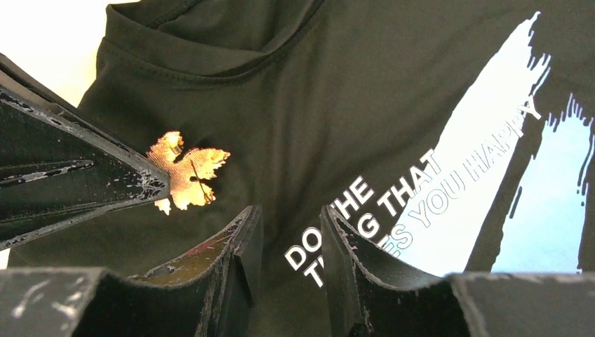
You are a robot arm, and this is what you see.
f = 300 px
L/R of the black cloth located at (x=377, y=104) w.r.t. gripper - Right
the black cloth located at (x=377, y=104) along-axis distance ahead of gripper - 2.4 inches
